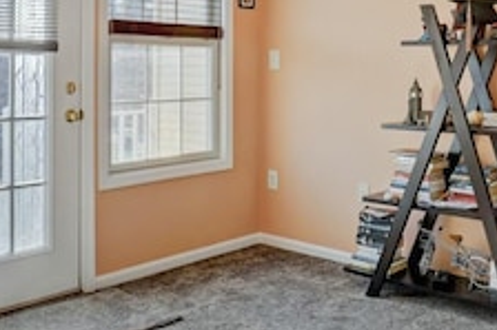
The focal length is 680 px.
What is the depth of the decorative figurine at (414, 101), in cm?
341.2
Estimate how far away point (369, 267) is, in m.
3.408
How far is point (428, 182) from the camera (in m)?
3.275
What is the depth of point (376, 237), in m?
3.426
